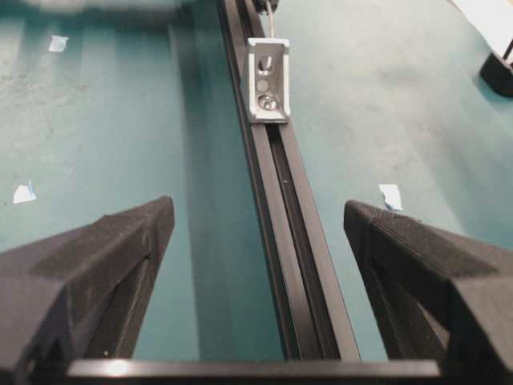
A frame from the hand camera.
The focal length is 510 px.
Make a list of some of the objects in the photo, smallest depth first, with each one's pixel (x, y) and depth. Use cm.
white tape piece: [23, 193], 23.1 cm
silver metal bracket: [265, 79], 24.4 cm
white tape piece: [390, 192], 26.8 cm
white tape piece: [58, 43], 31.4 cm

